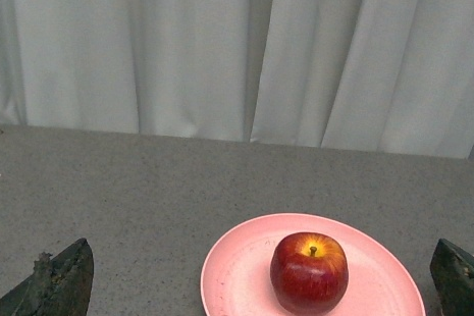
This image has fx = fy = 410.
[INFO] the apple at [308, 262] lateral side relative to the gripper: right
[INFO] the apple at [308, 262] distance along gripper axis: 0.213 meters
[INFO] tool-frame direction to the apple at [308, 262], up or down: down
